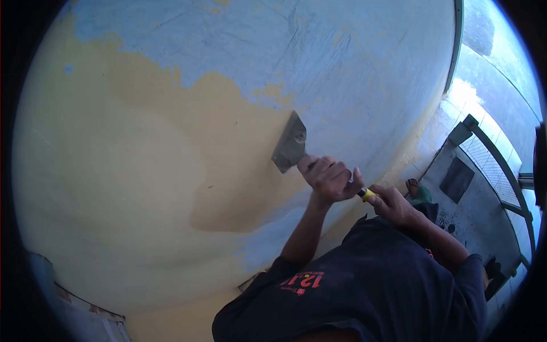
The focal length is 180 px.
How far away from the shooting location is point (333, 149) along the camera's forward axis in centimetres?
44.1

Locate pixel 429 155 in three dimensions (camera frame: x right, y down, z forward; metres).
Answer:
(1.695, -0.122, 1.454)

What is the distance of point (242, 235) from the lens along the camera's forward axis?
56.5 centimetres

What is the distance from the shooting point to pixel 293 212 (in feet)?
2.051

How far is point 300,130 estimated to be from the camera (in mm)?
278

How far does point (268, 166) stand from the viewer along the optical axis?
0.333 meters

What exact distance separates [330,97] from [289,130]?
0.101m

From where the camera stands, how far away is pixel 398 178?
170.9 cm

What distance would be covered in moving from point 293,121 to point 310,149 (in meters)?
0.118

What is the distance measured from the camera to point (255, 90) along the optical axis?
8.02 inches

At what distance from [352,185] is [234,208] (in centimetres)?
25.9

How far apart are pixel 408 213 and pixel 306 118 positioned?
0.946ft

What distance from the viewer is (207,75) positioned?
15.3 cm

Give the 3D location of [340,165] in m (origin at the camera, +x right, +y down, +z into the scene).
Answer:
(0.101, -0.001, 0.280)

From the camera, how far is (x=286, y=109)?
0.840 feet

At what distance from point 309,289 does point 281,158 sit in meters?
0.228

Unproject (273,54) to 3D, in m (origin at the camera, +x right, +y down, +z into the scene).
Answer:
(-0.008, -0.134, 0.178)

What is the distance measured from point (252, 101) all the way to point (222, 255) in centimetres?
65.1
